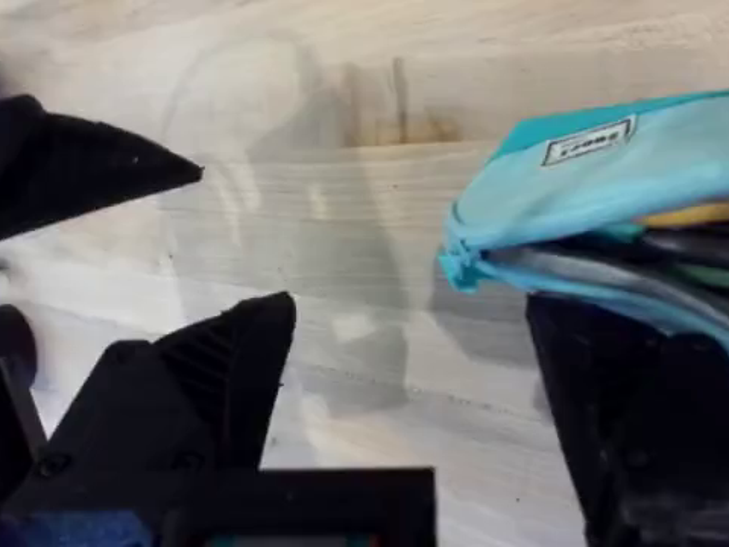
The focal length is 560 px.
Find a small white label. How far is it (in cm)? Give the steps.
Pixel: (590, 142)
Endpoints: (546, 154), (634, 127)
Apparent span = √((634 - 546)² + (154 - 127)²) = 92 px
Real span ≈ 3.3 cm
Depth = focal length × real span / apparent span = 560 × 3.3 / 92 = 20.1 cm
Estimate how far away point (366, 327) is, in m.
0.332
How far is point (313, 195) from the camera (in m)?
0.341
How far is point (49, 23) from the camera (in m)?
0.478
